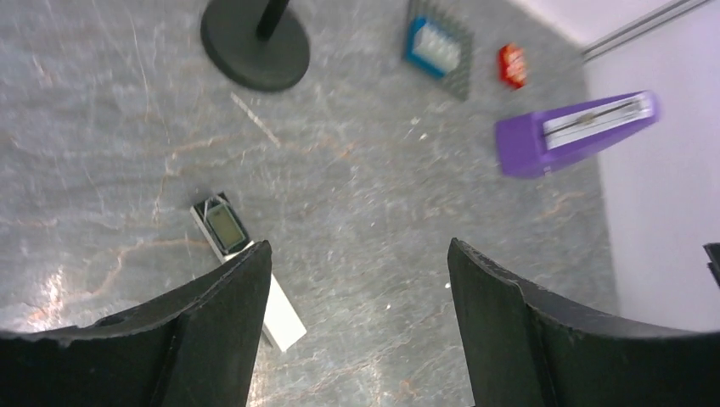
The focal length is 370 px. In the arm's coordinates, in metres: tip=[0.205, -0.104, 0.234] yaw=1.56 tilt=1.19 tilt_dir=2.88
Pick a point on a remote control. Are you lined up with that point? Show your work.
Remote control: at (222, 229)
Going straight down, the gripper lands at: (231, 276)
Error right in the image: about -0.014 m
Error up in the image: about 0.040 m
Image right, in the arm's axes = (cos(yaw), sin(yaw)) = (cos(1.56), sin(1.56)) = (0.011, 1.000)
Image up, in the arm's axes = (-sin(yaw), cos(yaw)) = (-1.000, 0.011)
Move = error right * image right + error up * image up = -0.014 * (0.011, 1.000) + 0.040 * (-1.000, 0.011) = (-0.040, -0.014) m
Goal = tip + move = (0.205, -0.104) + (-0.040, -0.014) = (0.165, -0.118) m
Distance to move = sqrt((-0.040)^2 + (-0.014)^2) = 0.042 m
Lined up (within 0.02 m)? 0.042 >= 0.02, so no
